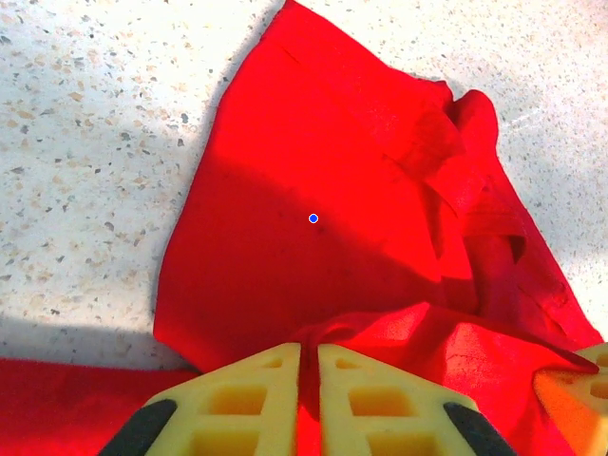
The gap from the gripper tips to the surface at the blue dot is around 0.098 m.
